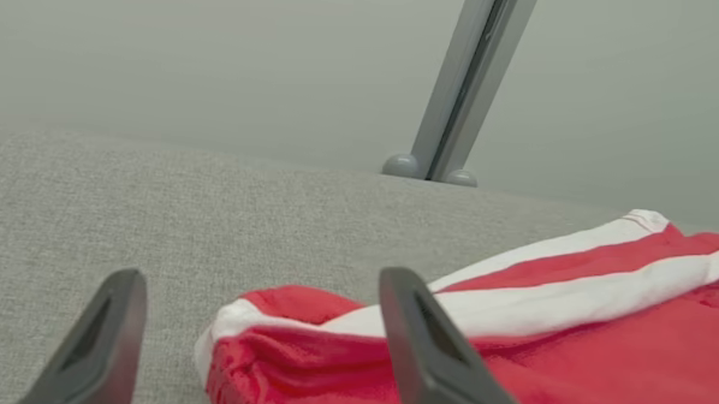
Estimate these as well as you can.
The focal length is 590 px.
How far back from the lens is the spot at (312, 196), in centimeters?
31.6 cm
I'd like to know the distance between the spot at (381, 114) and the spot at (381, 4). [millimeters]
119 mm
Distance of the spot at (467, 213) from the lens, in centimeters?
34.1 cm
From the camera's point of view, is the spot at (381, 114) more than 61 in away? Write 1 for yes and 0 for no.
0
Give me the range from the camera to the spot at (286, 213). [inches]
11.4 in
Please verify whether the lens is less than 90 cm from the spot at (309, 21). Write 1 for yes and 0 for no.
1
